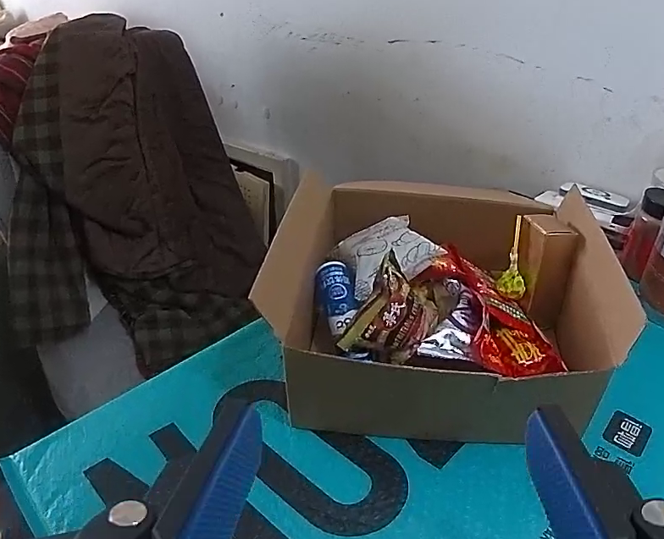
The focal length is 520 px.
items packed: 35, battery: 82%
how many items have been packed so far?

35 items

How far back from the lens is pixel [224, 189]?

Looks like 983 mm.

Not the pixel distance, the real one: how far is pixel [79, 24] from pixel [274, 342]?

roughly 672 mm

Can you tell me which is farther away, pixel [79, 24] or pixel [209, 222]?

Pixel [209, 222] is further away.

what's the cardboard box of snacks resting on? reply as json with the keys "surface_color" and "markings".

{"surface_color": "teal", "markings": "large black lettering"}

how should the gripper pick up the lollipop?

gently, by its stick

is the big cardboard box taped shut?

no, its top is open and you can see what's inside.

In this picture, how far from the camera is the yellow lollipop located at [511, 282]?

I'd estimate 451 mm.

